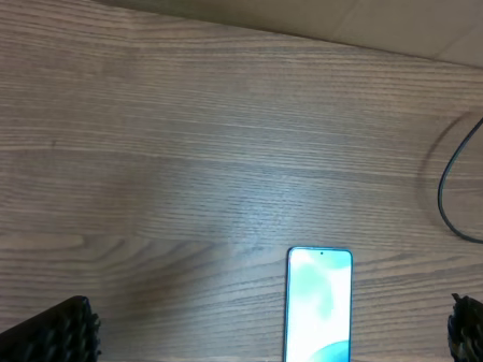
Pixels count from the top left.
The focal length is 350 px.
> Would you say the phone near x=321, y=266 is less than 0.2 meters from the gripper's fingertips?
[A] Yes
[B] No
[B] No
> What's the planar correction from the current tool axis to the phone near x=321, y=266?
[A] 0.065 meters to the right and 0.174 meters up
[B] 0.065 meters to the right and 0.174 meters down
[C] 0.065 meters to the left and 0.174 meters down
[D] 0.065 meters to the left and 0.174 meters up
[B] 0.065 meters to the right and 0.174 meters down
